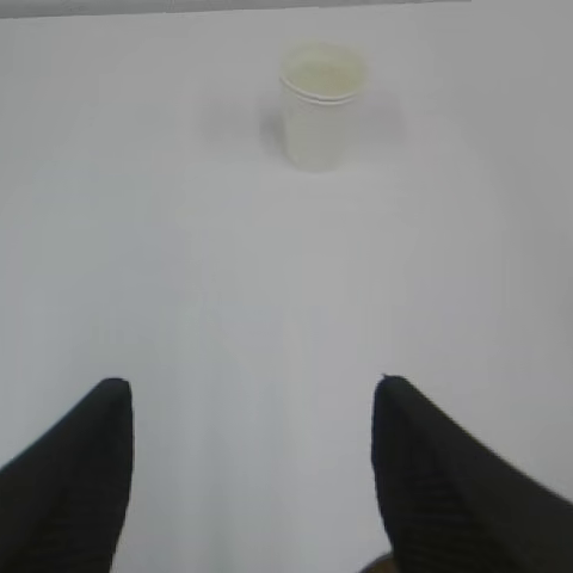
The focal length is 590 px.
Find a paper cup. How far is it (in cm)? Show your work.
Pixel: (322, 76)
Edges: (323, 44), (323, 170)
Size in the image = 170 - 44 = 126 px
Actual size ≈ 10.1 cm
Distance from the camera = focal length · actual size / size in the image = 590 · 10.1 / 126 = 47.3 cm
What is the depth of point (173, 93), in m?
0.58
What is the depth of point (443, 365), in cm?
38.9
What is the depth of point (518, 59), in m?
0.61
